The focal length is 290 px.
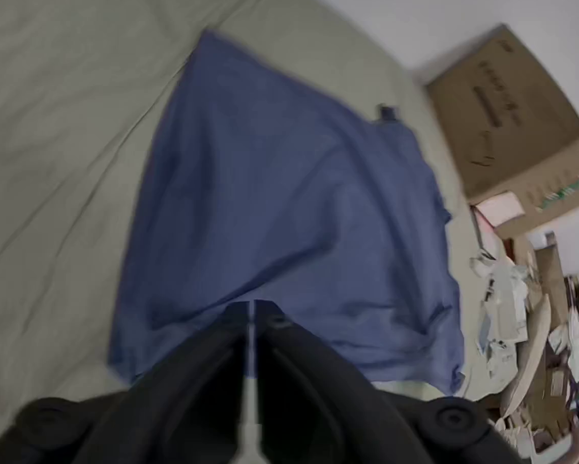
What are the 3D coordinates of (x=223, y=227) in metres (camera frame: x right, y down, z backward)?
(-0.064, -0.004, -0.275)

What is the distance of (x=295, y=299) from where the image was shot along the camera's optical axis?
0.306 m

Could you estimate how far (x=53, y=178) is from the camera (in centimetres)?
18.2

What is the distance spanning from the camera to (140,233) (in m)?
0.224

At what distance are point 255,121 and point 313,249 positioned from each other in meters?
0.170

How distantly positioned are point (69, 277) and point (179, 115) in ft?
0.641

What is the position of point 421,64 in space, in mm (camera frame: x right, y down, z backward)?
(598, -685, -1028)

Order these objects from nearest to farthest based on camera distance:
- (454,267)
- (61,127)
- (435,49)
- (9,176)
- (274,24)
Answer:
1. (9,176)
2. (61,127)
3. (274,24)
4. (454,267)
5. (435,49)

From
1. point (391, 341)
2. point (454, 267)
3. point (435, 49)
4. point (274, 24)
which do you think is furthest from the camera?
point (435, 49)

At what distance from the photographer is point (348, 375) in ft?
0.231

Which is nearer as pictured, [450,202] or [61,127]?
[61,127]

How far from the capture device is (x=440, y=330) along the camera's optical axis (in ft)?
1.599

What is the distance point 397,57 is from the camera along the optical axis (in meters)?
0.979

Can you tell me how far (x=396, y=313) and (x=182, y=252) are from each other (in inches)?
13.15

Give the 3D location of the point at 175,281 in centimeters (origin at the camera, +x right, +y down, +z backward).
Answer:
(-9.5, 4.4, -23.2)

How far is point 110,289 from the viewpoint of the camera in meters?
0.198

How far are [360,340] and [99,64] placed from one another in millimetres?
450

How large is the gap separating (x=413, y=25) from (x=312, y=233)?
1040mm

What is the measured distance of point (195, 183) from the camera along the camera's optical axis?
26.5 cm

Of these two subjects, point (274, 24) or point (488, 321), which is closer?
point (274, 24)

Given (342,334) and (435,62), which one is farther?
(435,62)

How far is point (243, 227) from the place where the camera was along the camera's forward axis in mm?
288

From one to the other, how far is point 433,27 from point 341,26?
20.24 inches
